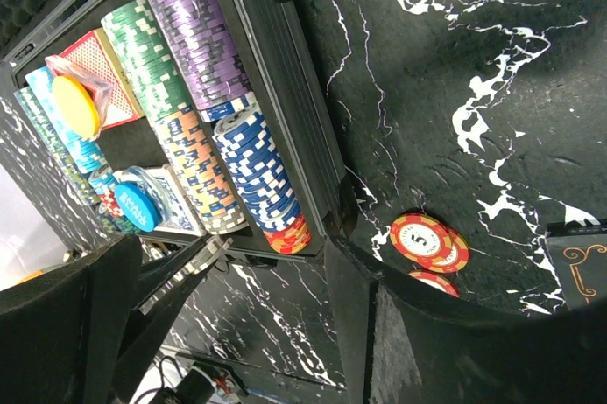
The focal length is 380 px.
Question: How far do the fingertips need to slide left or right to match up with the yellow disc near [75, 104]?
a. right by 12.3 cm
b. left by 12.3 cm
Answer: b

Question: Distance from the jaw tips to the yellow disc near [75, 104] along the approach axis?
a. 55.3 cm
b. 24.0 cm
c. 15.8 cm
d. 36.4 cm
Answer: c

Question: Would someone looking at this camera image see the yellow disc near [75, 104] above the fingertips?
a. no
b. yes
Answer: b

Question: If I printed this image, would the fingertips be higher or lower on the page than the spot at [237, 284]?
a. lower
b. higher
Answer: b

